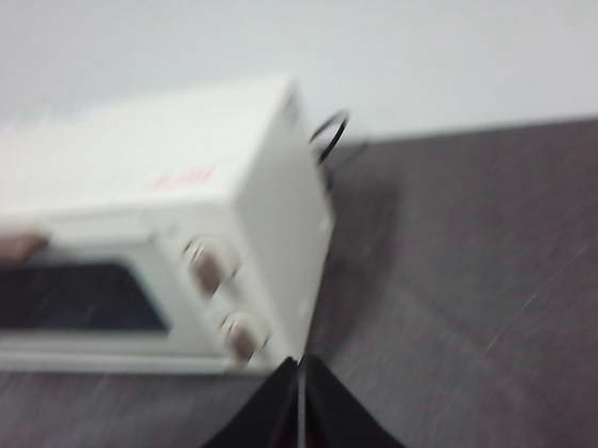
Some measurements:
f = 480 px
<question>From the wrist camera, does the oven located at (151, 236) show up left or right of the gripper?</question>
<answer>Left.</answer>
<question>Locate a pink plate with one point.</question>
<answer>Can't see any pink plate.</answer>
